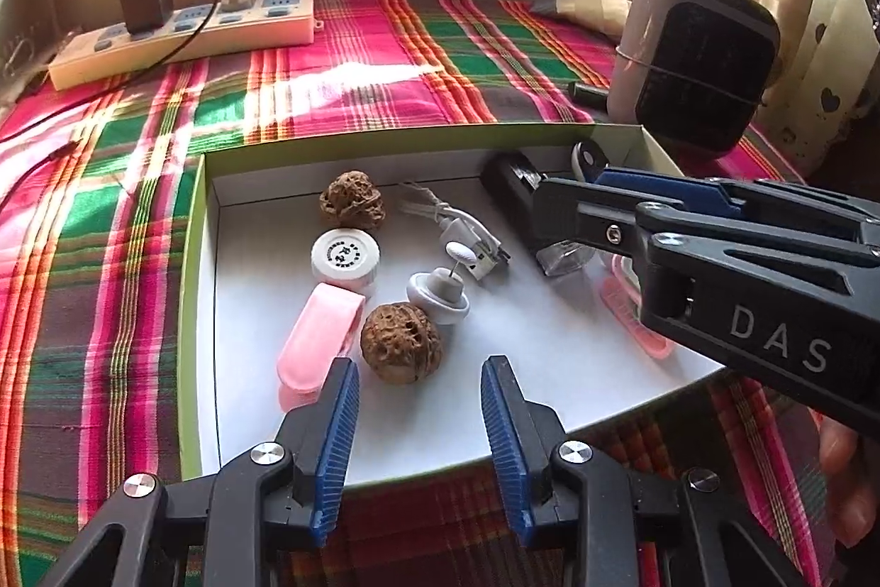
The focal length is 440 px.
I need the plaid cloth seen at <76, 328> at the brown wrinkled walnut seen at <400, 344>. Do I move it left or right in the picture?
Right

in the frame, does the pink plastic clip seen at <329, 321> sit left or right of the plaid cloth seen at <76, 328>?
Right

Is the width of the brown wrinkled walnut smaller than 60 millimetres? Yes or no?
Yes

